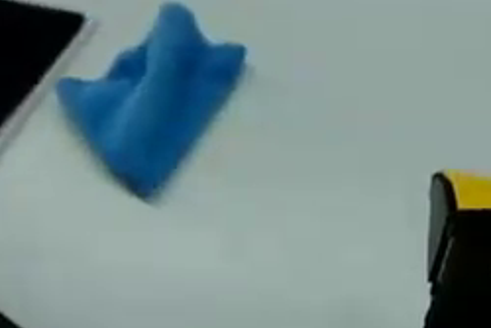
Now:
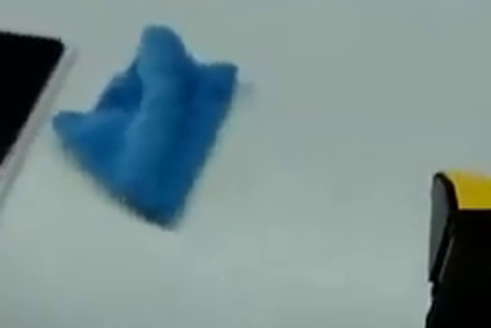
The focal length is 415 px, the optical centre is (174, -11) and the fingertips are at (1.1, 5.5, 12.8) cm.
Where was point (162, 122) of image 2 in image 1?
[157, 96]
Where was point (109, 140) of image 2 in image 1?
[106, 109]
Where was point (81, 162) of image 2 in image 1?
[77, 128]
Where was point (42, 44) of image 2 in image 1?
[65, 16]
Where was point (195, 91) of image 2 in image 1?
[196, 68]
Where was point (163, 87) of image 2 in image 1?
[166, 61]
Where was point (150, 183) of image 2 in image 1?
[137, 155]
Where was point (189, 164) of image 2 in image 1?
[182, 139]
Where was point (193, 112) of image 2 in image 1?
[192, 89]
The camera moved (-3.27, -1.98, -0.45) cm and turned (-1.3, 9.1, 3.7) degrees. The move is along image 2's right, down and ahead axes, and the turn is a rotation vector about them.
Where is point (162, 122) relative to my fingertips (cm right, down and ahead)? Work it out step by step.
In image 1: (157, 96)
Lens distortion: small
Without the rotation = (157, 96) rotated by (1.3, -9.1, -3.7) degrees = (97, 91)
Shift in x = 97 − 162 = -65 px
Pixels from centre = 97 − 174 = -77 px
Depth = (focal length × move right − pixels from centre × move ahead) ÷ shift = (415 × (-3.27) − (-77) × (-0.45)) ÷ (-65) = (-1357.05 − 34.65) ÷ (-65) = -1391.7 ÷ (-65) = 21.4 cm
Right of the camera ≈ -0.7 cm
Down from the camera ≈ 7.1 cm
From the fingertips = (right, down, depth) − fingertips = (-0.7, 7.1, 21.4) − (1.1, 5.5, 12.8) = (-1.8, 1.6, 8.6) cm
If I closed now, would that point be between the fingertips? no
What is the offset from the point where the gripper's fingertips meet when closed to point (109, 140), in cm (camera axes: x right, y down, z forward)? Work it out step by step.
In image 1: (106, 109)
Lens distortion: small
Without the rotation = (106, 109) rotated by (1.3, -9.1, -3.7) degrees = (45, 110)
Shift in x = 45 − 109 = -64 px
Pixels from centre = 45 − 174 = -129 px
Depth = (focal length × move right − pixels from centre × move ahead) ÷ shift = (415 × (-3.27) − (-129) × (-0.45)) ÷ (-64) = (-1357.05 − 58.05) ÷ (-64) = -1415.1 ÷ (-64) = 22.1 cm
Right of the camera ≈ -3.7 cm
Down from the camera ≈ 8.5 cm
From the fingertips = (right, down, depth) − fingertips = (-3.7, 8.5, 22.1) − (1.1, 5.5, 12.8) = (-4.8, 3.0, 9.3) cm
If I closed now, would that point be between the fingertips? no
